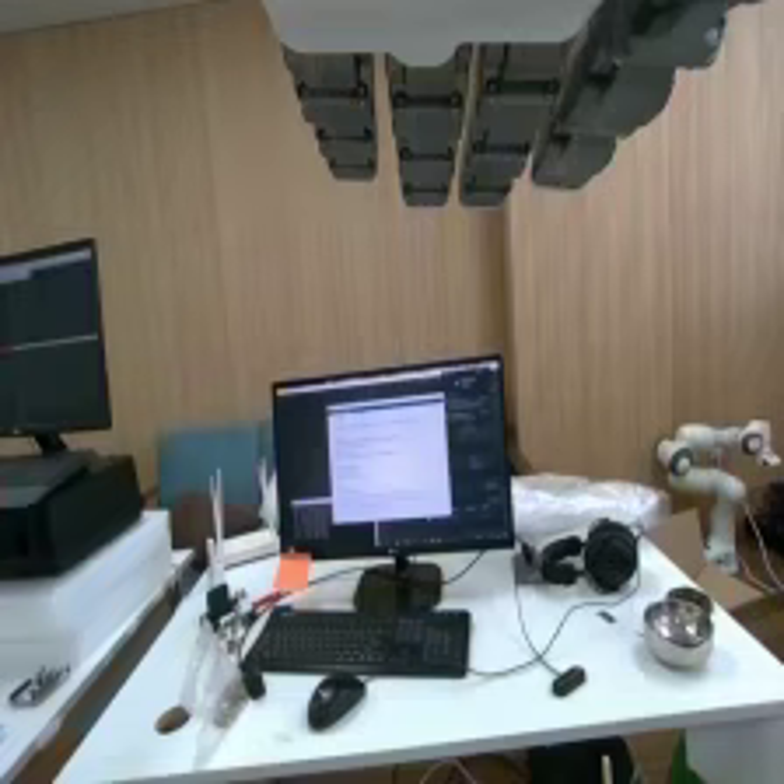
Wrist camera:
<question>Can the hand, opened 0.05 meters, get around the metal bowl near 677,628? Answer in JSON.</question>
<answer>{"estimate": false}</answer>
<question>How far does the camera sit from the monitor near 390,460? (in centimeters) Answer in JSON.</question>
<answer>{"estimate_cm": 110.6}</answer>
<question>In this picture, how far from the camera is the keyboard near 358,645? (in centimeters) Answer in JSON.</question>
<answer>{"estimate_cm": 94.9}</answer>
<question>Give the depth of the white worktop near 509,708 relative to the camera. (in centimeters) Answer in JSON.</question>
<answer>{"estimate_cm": 78.4}</answer>
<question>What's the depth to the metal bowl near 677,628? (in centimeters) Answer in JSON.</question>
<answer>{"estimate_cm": 83.9}</answer>
